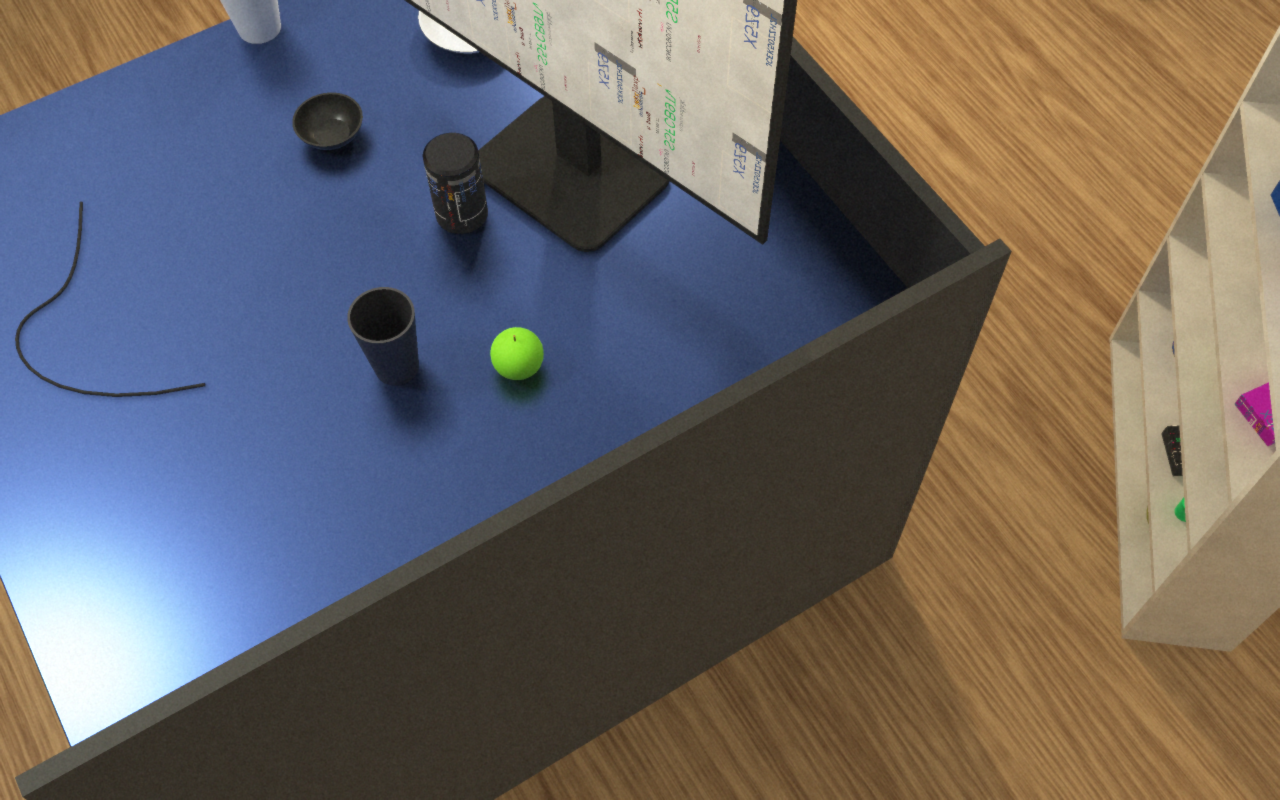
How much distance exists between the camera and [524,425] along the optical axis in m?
1.582

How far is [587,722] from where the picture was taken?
196.6 cm

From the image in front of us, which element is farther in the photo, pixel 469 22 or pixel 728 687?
pixel 728 687

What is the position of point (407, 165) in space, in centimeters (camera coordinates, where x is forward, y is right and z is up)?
(177.2, -30.0, 30.2)

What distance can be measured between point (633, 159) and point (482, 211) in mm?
210

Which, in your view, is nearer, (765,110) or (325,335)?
(765,110)

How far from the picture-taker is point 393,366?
156.4cm

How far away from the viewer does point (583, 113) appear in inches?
64.05

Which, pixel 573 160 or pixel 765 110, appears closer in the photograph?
pixel 765 110

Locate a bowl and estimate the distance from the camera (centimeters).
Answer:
(327, 120), 180.5 centimeters

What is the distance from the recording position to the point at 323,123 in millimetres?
1803

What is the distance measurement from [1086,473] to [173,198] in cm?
147.5

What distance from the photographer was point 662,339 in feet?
5.378

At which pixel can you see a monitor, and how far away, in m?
(637, 94), 1.516 m

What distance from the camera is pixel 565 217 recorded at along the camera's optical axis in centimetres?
171.7

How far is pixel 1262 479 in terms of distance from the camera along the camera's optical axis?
5.393 feet

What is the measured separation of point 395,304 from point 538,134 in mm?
355

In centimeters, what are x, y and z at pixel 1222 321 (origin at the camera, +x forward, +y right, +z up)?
(186.0, 78.8, 10.6)

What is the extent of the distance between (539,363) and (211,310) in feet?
1.361
